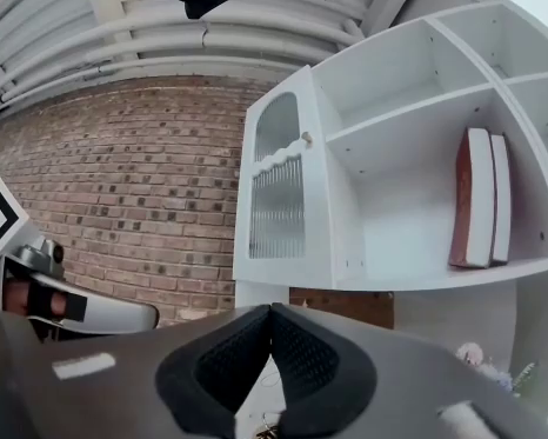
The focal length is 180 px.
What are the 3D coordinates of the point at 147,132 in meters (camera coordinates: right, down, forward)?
(-0.713, -0.491, 0.809)

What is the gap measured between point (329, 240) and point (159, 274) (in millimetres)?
708

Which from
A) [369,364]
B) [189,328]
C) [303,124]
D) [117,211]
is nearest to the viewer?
[369,364]

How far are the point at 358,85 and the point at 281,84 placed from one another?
269 millimetres

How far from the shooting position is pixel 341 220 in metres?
0.367

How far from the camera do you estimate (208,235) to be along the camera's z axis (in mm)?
742

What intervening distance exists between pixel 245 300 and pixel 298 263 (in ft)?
0.783

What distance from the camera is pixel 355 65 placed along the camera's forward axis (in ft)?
1.409

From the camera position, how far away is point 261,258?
437mm

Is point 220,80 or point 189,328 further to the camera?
point 220,80

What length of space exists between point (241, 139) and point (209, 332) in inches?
38.45

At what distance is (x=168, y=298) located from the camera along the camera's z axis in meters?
0.642

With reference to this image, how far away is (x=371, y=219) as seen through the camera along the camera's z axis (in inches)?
19.87

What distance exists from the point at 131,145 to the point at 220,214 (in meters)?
0.669

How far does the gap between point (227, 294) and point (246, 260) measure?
1.084 feet

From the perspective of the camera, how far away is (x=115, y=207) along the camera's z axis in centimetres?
68.0

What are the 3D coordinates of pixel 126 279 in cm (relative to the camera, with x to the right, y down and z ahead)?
(-64.1, 26.7, 61.9)

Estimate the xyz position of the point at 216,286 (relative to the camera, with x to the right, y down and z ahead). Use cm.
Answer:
(-23.7, 28.1, 69.7)

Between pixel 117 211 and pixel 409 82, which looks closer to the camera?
pixel 409 82

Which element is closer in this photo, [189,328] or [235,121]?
[189,328]

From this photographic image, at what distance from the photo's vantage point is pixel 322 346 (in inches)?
2.46

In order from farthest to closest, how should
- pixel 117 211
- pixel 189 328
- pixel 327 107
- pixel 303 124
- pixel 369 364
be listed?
pixel 117 211 → pixel 327 107 → pixel 303 124 → pixel 189 328 → pixel 369 364

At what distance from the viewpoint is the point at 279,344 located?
0.312 ft
